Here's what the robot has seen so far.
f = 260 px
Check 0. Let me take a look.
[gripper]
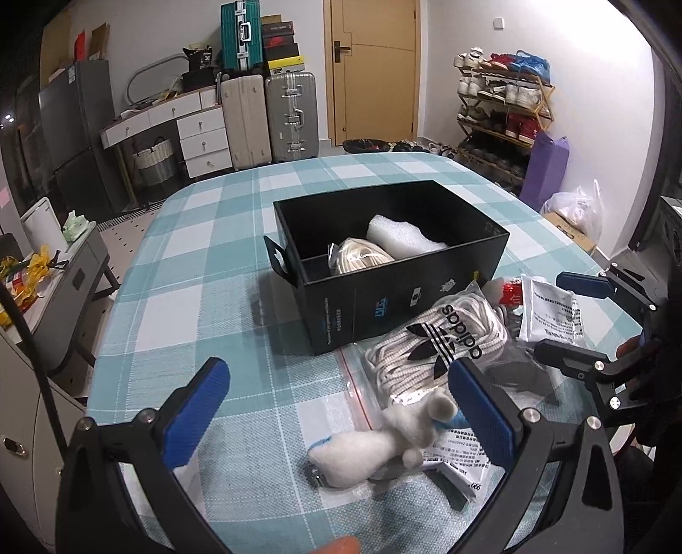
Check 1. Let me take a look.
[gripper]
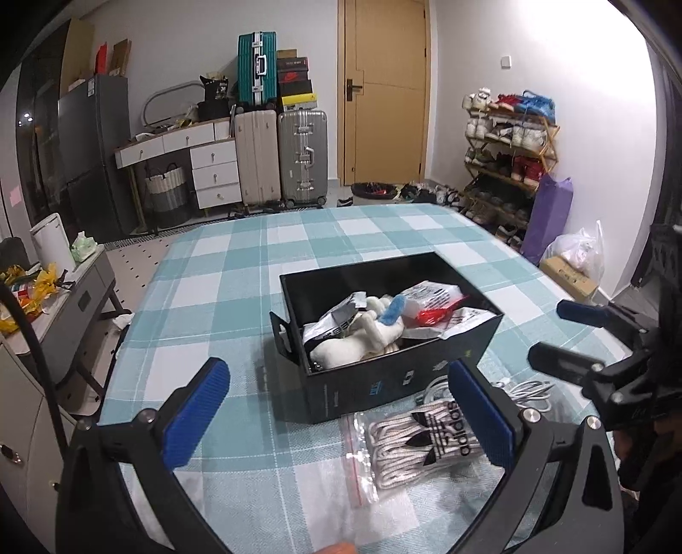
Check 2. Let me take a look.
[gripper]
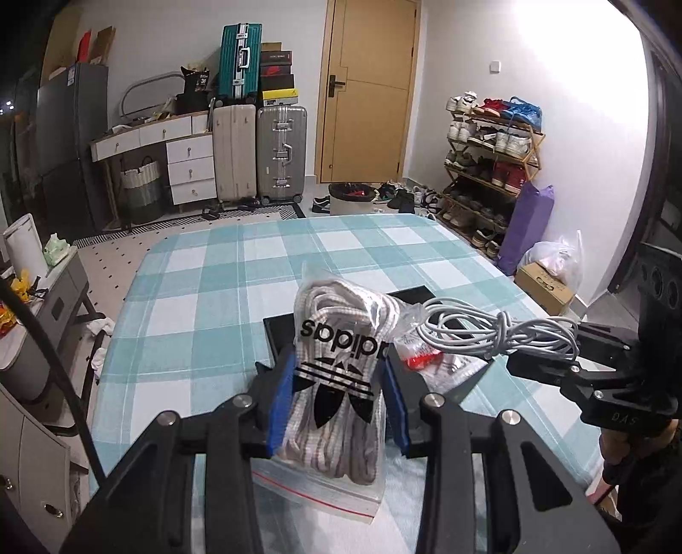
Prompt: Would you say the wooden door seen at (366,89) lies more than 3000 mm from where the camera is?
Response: no

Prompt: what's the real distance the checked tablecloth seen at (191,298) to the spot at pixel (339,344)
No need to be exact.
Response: 309 mm

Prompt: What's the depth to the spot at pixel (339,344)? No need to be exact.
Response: 111 mm

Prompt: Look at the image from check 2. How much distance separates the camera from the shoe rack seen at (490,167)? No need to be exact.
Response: 1361 mm

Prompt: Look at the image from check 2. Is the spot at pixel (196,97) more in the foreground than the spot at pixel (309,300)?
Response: no

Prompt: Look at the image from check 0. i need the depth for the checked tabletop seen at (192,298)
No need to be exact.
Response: 237 mm

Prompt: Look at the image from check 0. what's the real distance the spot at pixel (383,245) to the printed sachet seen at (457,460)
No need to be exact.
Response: 199 mm

